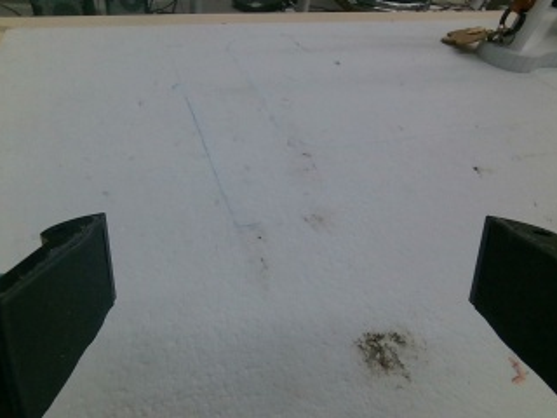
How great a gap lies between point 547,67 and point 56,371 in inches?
19.43

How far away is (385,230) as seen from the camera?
209mm

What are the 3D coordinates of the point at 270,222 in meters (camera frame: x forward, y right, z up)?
(0.202, -0.005, -0.007)

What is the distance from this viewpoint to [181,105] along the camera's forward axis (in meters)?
0.265

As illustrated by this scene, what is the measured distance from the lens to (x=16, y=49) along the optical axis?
11.33 inches

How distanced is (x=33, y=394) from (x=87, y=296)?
22 millimetres

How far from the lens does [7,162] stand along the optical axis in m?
0.203

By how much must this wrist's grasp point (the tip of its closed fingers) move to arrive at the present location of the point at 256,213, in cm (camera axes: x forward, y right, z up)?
(9.0, -1.4, 0.5)

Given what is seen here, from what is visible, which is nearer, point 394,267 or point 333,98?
point 394,267

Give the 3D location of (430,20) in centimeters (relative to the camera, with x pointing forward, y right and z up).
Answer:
(46.3, 18.2, 22.7)

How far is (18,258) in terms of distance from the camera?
16.4 cm

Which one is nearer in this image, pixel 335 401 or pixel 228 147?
pixel 335 401

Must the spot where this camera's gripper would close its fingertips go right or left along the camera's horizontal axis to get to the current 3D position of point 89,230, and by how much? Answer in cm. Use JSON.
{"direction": "left", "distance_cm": 4.3}

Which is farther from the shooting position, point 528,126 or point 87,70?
point 528,126

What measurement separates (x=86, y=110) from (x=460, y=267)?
0.246 meters

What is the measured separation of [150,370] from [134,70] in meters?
0.234

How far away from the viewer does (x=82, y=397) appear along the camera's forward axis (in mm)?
131

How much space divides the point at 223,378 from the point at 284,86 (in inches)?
9.02

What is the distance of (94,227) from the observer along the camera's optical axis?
0.082 metres

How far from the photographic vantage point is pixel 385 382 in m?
0.152

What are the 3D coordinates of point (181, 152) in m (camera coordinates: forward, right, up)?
(0.230, -0.060, 0.035)

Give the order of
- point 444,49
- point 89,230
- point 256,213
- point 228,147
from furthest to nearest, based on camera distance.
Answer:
point 444,49 → point 228,147 → point 256,213 → point 89,230

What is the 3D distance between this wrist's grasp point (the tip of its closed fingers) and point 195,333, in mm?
70

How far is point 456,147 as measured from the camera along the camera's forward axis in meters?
0.276

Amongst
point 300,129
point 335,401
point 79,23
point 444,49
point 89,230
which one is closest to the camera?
point 89,230

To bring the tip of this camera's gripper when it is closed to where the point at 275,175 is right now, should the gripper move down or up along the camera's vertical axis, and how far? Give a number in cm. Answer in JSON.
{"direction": "up", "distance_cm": 2.8}

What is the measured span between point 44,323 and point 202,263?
116 mm
